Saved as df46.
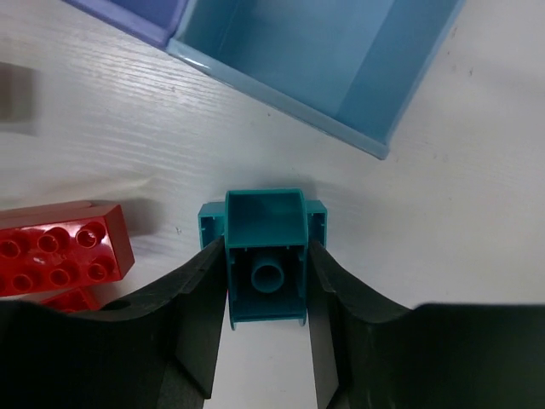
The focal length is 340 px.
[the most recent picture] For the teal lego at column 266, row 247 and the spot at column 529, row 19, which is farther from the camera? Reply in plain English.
Between the teal lego at column 266, row 247 and the spot at column 529, row 19, the greater distance from the camera belongs to the spot at column 529, row 19.
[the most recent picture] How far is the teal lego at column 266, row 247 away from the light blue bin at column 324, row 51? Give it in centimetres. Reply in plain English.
The light blue bin at column 324, row 51 lies at a distance from the teal lego at column 266, row 247 of about 10.0 cm.
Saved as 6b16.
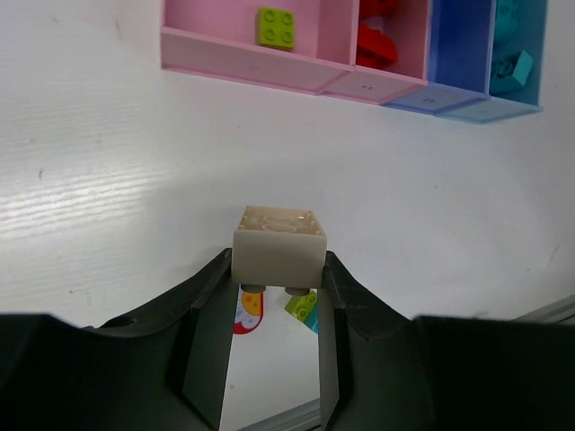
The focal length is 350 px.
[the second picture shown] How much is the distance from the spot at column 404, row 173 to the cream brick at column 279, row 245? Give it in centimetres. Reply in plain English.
The real-world distance between the spot at column 404, row 173 and the cream brick at column 279, row 245 is approximately 31.0 cm.
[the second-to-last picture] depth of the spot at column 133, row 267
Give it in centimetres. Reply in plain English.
The camera sees the spot at column 133, row 267 at a depth of 18.8 cm.
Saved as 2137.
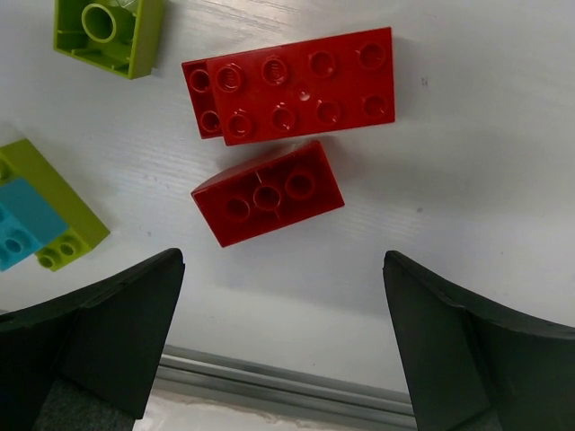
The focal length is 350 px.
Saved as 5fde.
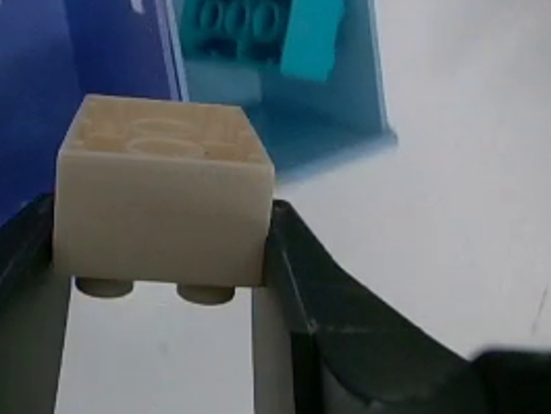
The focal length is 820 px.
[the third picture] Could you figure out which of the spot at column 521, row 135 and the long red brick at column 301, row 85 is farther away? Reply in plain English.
Checking the spot at column 521, row 135 against the long red brick at column 301, row 85, the farther from the camera turns out to be the spot at column 521, row 135.
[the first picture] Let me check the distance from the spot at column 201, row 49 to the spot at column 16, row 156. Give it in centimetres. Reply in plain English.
The straight-line distance between the spot at column 201, row 49 and the spot at column 16, row 156 is 11.7 cm.
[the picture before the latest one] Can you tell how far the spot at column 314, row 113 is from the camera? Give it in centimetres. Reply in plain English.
Seen from the camera, the spot at column 314, row 113 lies at a depth of 12.4 cm.
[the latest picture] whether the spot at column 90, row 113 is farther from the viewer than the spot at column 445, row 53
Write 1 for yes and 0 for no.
0
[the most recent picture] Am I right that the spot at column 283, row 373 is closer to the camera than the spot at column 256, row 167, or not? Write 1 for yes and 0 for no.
1
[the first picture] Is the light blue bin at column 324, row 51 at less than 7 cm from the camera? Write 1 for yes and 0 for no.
0
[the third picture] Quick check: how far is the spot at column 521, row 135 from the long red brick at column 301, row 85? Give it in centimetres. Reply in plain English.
distance from the spot at column 521, row 135 to the long red brick at column 301, row 85 is roughly 10.9 cm
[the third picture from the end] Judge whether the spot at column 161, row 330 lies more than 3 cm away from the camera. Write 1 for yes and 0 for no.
1
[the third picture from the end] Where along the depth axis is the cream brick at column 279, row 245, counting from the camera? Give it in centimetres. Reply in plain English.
The range from the camera to the cream brick at column 279, row 245 is 12.1 cm.
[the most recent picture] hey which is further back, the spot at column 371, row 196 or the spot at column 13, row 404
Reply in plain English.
When the spot at column 371, row 196 and the spot at column 13, row 404 are compared by camera distance, the farther is the spot at column 371, row 196.
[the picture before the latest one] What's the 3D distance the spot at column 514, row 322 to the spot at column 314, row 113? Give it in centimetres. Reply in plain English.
The 3D distance between the spot at column 514, row 322 and the spot at column 314, row 113 comes to 8.6 cm.
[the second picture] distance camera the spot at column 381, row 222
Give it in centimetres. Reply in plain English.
The camera sees the spot at column 381, row 222 at a depth of 38.7 cm.
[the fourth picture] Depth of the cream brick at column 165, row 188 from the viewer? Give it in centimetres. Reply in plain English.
The range from the camera to the cream brick at column 165, row 188 is 11.8 cm.
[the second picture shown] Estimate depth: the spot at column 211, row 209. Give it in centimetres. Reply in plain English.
The spot at column 211, row 209 is at a depth of 32.4 cm.
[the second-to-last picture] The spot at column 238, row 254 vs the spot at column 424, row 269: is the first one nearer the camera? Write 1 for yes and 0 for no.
0
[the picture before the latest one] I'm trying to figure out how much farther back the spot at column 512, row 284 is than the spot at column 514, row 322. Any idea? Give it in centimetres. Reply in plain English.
The front-to-back separation from the spot at column 514, row 322 back to the spot at column 512, row 284 is 12.4 cm.
